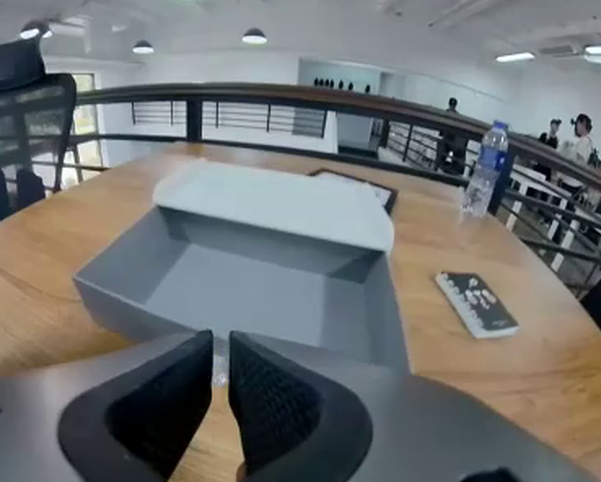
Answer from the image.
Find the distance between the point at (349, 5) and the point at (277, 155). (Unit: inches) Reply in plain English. Just about 237.0 inches.
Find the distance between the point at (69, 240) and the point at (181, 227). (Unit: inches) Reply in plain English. Just about 6.6 inches.
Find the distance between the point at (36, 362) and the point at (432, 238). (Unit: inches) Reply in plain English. Just about 21.8 inches.
